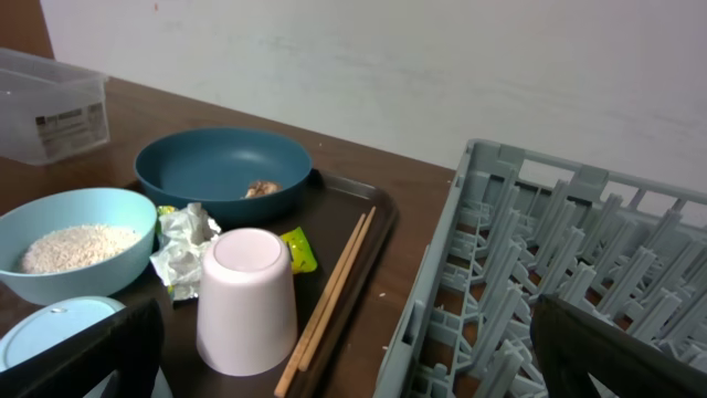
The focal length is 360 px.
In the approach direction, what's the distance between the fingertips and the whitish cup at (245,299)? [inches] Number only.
4.0

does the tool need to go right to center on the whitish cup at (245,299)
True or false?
False

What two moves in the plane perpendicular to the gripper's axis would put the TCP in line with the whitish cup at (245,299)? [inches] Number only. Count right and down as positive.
(-2.6, 3.0)

